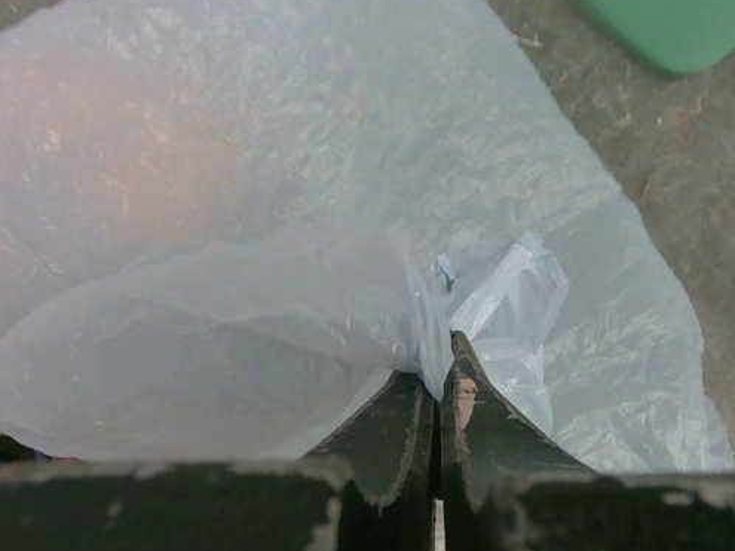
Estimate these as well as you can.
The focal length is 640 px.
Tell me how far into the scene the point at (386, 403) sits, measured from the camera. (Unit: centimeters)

10.0 centimetres.

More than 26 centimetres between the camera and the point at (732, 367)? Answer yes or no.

Yes.

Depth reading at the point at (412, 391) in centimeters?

10.5 centimetres.

